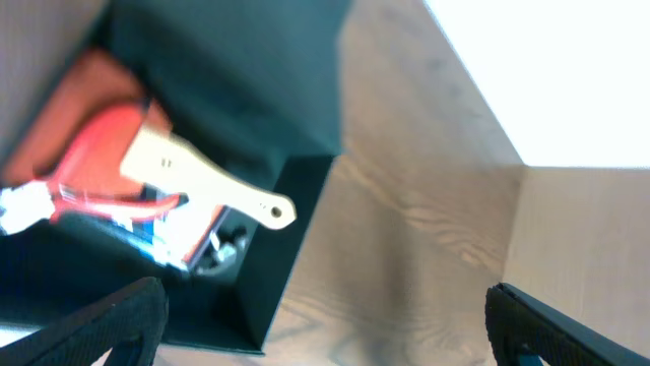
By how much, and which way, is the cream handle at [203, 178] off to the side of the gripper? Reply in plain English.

Estimate: 9.0 centimeters left.

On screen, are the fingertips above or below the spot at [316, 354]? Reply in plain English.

The fingertips appear above the spot at [316, 354] in the photo.

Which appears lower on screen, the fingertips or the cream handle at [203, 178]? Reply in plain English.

In the 2D image, the fingertips appear lower than the cream handle at [203, 178].

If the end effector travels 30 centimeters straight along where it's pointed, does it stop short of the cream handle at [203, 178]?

No.

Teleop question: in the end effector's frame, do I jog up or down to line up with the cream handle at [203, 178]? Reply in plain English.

Shift down.

